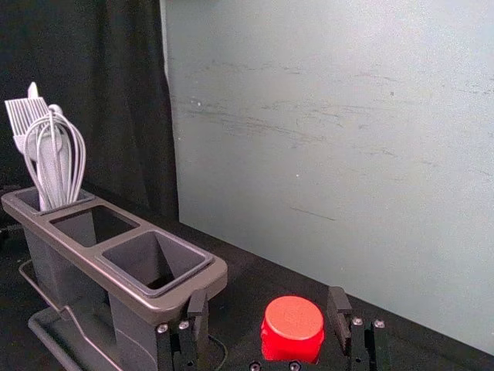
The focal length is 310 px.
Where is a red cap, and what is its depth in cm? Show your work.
Position in the image: (292, 328)
Opposite edges: (262, 327), (323, 330)
Apparent span = √((323 − 262)² + (330 − 327)²) = 61 px
Actual span ≈ 2.8 cm
Distance from the camera = focal length × actual span / apparent span = 310 × 2.8 / 61 = 14.2 cm
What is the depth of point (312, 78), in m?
0.660
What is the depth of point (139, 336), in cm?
20.9
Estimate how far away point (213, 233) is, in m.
0.986
